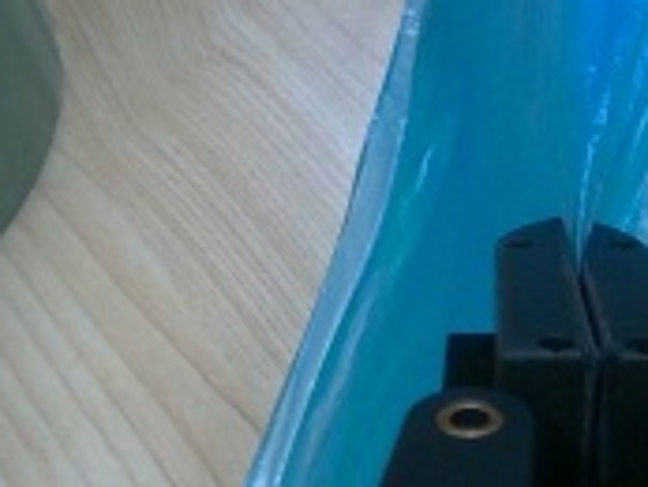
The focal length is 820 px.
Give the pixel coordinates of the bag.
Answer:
[571,31]

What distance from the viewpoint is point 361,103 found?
23.8 cm

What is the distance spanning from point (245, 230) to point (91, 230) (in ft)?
0.129

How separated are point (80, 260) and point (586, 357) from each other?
172mm

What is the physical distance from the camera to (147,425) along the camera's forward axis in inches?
8.10

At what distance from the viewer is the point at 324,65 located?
24.4 centimetres

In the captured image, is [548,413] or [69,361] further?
[69,361]

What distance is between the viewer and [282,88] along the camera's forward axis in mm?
242

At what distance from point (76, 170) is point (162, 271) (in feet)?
0.129

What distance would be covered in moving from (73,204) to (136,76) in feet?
0.138

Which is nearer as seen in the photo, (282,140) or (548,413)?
(548,413)

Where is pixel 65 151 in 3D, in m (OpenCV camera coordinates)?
(-0.068, -0.025, 0.238)

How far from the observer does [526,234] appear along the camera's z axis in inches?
4.74

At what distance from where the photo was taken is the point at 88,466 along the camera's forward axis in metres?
0.203

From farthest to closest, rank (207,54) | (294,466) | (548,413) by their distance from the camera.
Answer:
1. (207,54)
2. (294,466)
3. (548,413)

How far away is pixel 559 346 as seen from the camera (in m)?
0.080

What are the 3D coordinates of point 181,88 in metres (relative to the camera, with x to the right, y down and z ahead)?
(-0.039, -0.044, 0.244)

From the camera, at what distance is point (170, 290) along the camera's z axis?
21.9 cm
